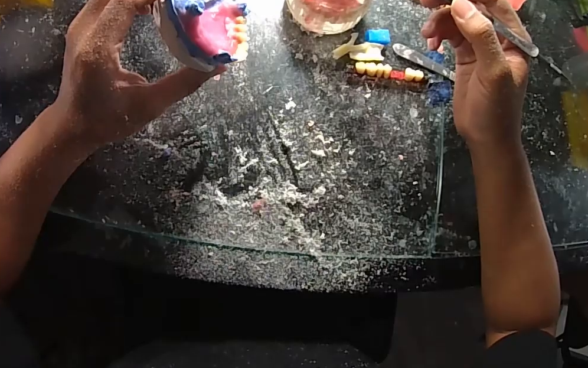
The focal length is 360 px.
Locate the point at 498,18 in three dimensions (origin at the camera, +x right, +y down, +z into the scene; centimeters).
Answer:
(15.2, -10.8, 21.1)

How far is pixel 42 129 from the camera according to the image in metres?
0.21

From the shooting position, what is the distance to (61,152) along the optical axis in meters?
0.21

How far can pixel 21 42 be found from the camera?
25.5cm

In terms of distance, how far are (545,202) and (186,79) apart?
400 millimetres

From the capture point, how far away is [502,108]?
8.71 inches

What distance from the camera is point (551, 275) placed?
10.78 inches

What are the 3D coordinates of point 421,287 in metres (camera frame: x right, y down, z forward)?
(0.121, 0.102, 0.321)

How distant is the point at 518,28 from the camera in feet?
0.69

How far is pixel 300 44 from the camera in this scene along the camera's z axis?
304 millimetres

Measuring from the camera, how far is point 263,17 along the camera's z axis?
0.30 meters

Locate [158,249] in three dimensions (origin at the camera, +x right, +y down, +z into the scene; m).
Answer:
(-0.110, 0.057, 0.284)

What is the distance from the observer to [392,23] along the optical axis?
0.32 metres
